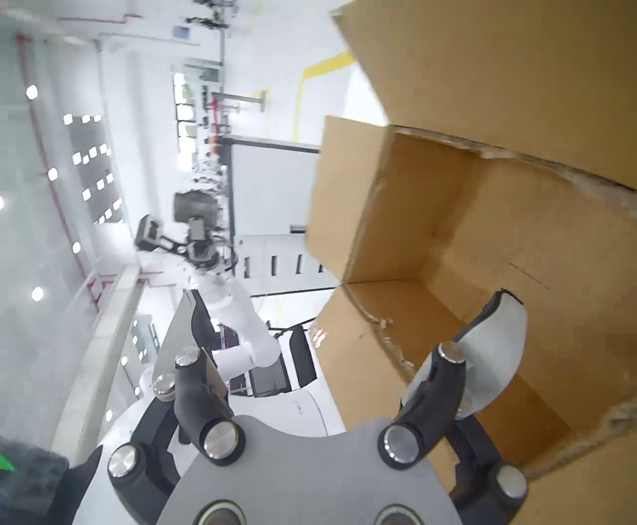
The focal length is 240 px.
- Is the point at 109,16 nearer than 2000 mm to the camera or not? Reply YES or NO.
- NO
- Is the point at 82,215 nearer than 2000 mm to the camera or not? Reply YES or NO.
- NO
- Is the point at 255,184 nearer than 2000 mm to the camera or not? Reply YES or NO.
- YES
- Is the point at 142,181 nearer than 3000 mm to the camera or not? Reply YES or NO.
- NO
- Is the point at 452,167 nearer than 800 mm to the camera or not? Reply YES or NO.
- YES
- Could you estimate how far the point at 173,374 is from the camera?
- It's roughly 7.6 cm from the lens.
